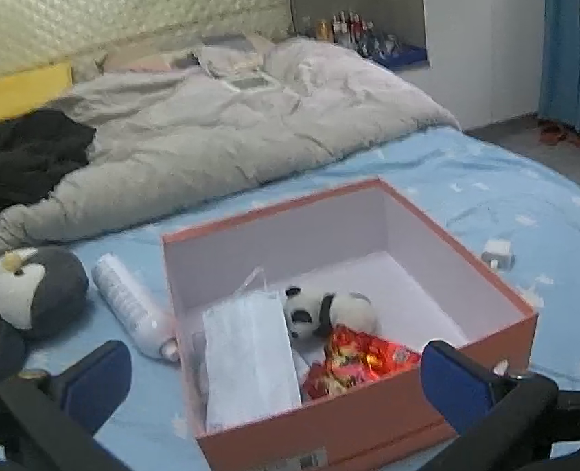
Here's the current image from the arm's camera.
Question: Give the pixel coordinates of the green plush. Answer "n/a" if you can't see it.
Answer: n/a

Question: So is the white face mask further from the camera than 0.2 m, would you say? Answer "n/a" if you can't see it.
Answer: yes

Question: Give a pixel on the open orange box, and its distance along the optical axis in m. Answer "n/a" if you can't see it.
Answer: (x=365, y=429), 0.401 m

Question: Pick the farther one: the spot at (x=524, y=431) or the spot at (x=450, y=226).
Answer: Looking at the spot at (x=524, y=431) and the spot at (x=450, y=226), the one further back is the spot at (x=450, y=226).

